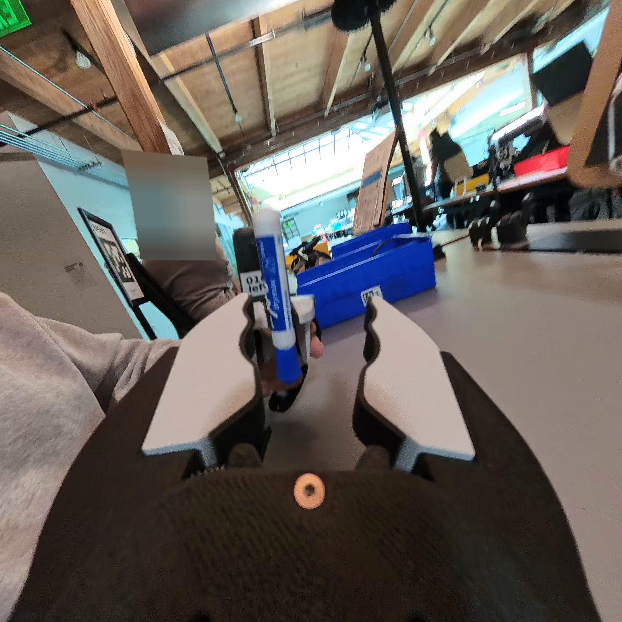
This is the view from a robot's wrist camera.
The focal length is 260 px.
(1) Estimate, in the real 3D scene, the distance from point (243, 101) to point (3, 141). In m, please.
Solution: Point (3, 141) lies at a distance from point (243, 101) of about 3.34 metres.
(2) Estimate, in the real 3D scene, the distance from point (97, 596) to point (506, 605). In m, please.
Solution: Point (506, 605) lies at a distance from point (97, 596) of about 0.06 metres.
(3) Estimate, in the real 3D scene, the distance from point (299, 81) to point (59, 144). In m, please.
Solution: Point (59, 144) lies at a distance from point (299, 81) of about 3.82 metres.
(4) what depth is point (299, 81) at
In m, please.
Solution: From where the picture was taken, point (299, 81) is about 4.62 metres away.
